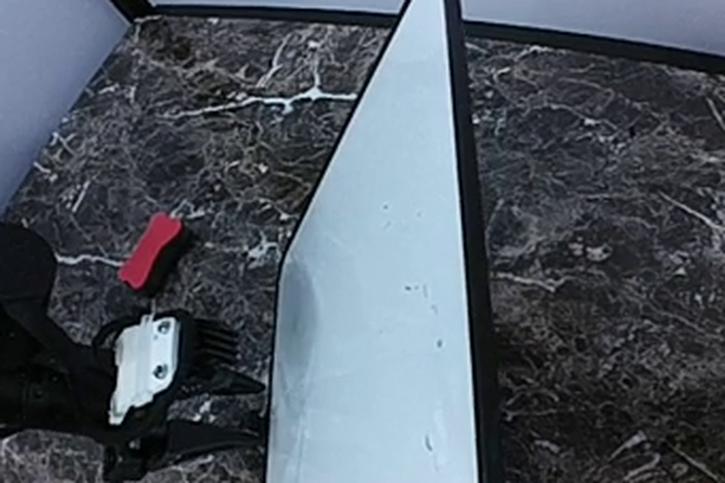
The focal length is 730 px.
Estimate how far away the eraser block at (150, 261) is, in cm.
62.1
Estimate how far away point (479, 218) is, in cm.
22.7
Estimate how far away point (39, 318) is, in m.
0.351
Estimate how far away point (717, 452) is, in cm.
38.1
